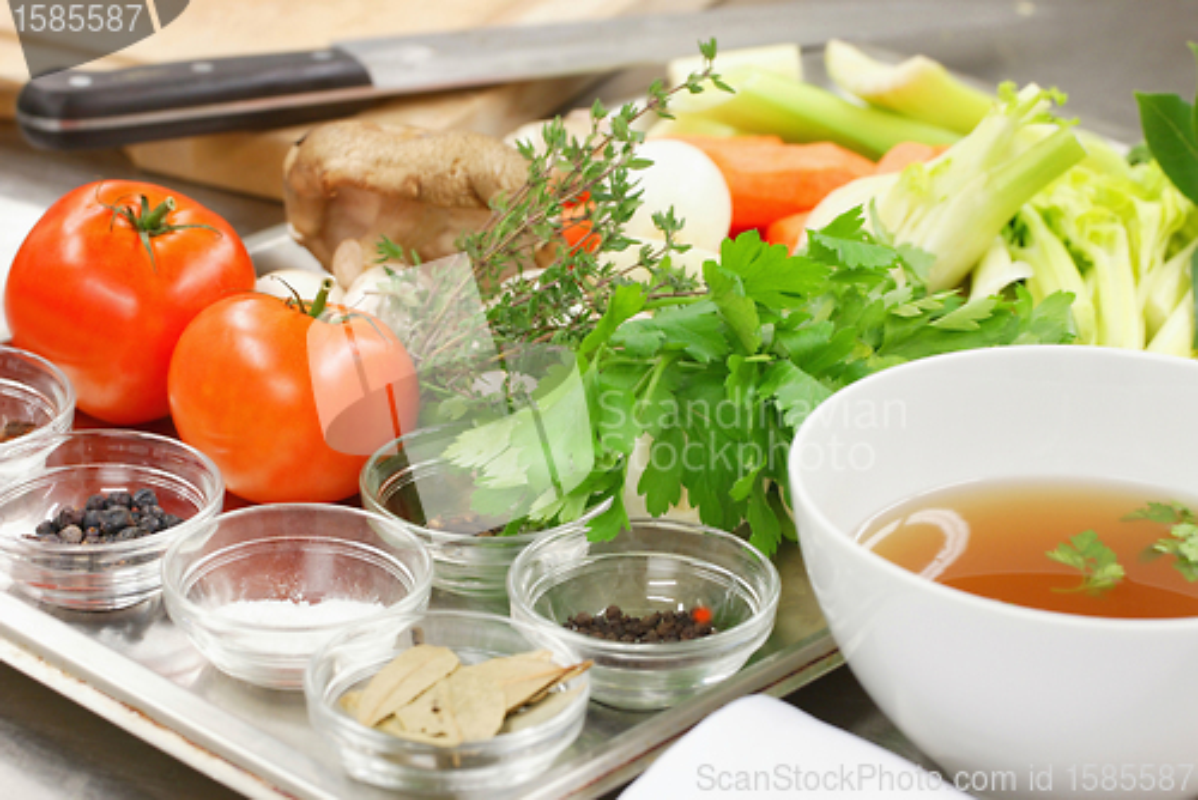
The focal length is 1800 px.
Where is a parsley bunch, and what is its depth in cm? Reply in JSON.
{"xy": [729, 382], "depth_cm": 48.7}
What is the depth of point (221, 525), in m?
0.501
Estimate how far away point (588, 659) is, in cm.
45.5
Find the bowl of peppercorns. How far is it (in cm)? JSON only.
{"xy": [648, 607], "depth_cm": 50.1}
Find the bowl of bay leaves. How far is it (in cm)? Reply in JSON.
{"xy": [446, 702], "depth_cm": 43.6}
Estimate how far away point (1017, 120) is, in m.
0.678
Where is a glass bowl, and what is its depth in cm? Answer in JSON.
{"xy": [425, 758], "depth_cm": 42.4}
